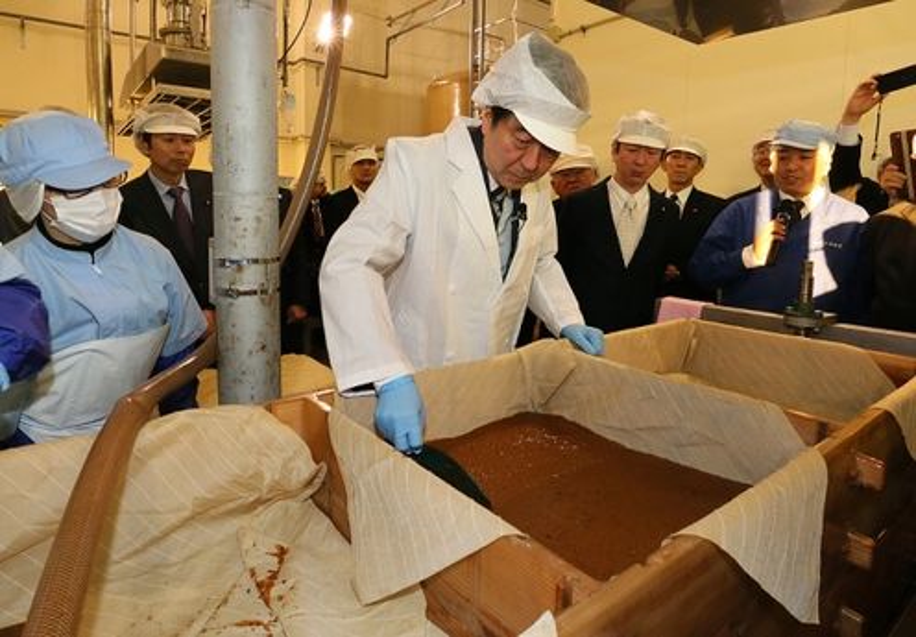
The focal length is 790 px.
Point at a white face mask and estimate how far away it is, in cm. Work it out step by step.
Location: (87, 215)
Edge pixels: (50, 224), (119, 207)
Size in the image = sqrt((119 - 50)^2 + (224 - 207)^2) = 71 px
Physical size ≈ 14.6 cm
Distance from the camera = focal length * physical size / size in the image = 790 * 14.6 / 71 = 162.5 cm
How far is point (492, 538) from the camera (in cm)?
107.0
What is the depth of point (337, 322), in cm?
157.5
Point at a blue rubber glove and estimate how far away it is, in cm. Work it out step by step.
Location: (401, 414)
Edge pixels: (394, 379), (407, 453)
Size in the image = sqrt((407 - 394)^2 + (453 - 379)^2) = 75 px
Physical size ≈ 13.9 cm
Distance from the camera = focal length * physical size / size in the image = 790 * 13.9 / 75 = 146.4 cm
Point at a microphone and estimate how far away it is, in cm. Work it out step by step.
Location: (787, 220)
Edge pixels: (769, 264), (791, 200)
Size in the image = sqrt((791 - 769)^2 + (264 - 200)^2) = 68 px
Physical size ≈ 22.2 cm
Distance from the camera = focal length * physical size / size in the image = 790 * 22.2 / 68 = 257.9 cm
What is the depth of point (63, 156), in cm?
160.5
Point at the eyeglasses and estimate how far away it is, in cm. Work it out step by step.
Location: (93, 189)
Edge pixels: (50, 191), (126, 180)
Size in the image = sqrt((126 - 50)^2 + (191 - 180)^2) = 77 px
Physical size ≈ 15.7 cm
Distance from the camera = focal length * physical size / size in the image = 790 * 15.7 / 77 = 161.1 cm
